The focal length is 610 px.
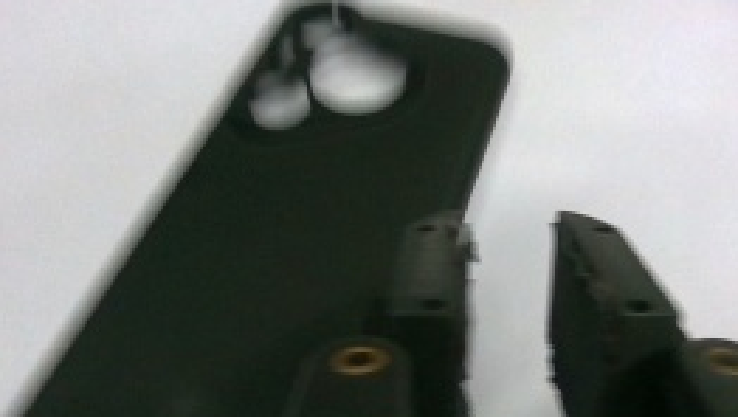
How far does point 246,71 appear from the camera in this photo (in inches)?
7.68

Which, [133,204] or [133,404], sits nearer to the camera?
[133,404]

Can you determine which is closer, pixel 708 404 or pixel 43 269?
pixel 708 404

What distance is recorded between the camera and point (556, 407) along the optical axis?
0.447ft

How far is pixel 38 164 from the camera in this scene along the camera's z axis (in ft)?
0.631

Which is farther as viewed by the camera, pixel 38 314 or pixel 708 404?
pixel 38 314

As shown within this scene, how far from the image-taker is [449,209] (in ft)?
0.530

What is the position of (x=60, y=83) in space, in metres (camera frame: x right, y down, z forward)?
(-0.097, -0.040, 0.212)

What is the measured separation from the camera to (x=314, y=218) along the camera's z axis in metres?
0.161

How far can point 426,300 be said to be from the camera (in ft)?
0.271

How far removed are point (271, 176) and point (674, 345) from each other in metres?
0.121

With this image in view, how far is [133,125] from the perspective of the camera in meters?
0.199

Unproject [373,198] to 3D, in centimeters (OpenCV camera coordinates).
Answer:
(0.2, -0.2, 16.4)

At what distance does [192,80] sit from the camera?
8.22 inches

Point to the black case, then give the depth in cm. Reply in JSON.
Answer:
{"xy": [280, 257], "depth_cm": 15.5}

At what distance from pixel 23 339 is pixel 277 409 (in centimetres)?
7.2

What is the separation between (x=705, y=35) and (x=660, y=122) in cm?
4.9
